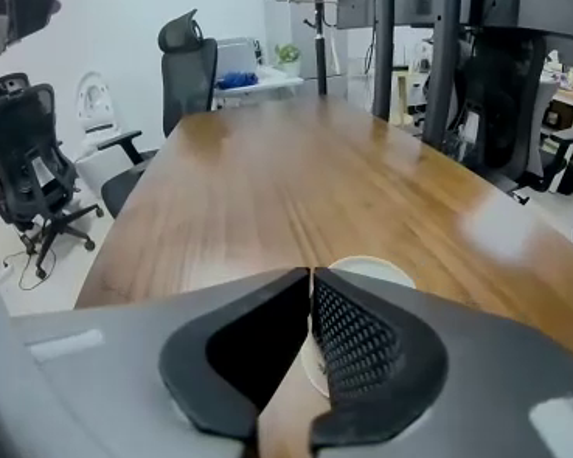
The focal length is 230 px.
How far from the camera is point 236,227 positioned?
292 mm

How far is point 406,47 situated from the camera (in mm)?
1340

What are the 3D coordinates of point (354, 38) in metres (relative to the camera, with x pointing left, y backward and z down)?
(-0.568, -1.494, -1.621)

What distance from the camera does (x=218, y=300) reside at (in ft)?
0.290

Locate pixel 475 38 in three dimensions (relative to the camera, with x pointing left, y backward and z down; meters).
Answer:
(-0.749, -0.523, -0.707)

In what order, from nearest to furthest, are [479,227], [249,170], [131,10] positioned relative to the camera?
[479,227] < [249,170] < [131,10]

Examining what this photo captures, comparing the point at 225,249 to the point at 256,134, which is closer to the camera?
the point at 225,249

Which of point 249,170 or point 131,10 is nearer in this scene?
point 249,170

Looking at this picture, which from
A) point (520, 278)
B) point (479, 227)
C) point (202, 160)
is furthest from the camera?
point (202, 160)

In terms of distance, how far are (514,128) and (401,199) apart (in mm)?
751

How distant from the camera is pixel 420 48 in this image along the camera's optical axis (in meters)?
1.230

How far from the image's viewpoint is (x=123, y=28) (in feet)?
4.113

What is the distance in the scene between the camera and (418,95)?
7.074 feet

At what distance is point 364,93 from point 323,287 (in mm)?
2251

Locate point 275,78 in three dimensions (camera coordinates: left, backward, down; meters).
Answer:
(0.076, -1.045, -0.774)

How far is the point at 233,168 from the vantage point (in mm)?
403

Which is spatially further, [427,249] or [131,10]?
[131,10]

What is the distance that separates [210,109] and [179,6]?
1448 millimetres

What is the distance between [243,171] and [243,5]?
192.7 cm

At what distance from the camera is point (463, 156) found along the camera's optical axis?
0.449 metres

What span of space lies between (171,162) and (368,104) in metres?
2.055

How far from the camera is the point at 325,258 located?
0.793 ft

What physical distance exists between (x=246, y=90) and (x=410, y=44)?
1529mm
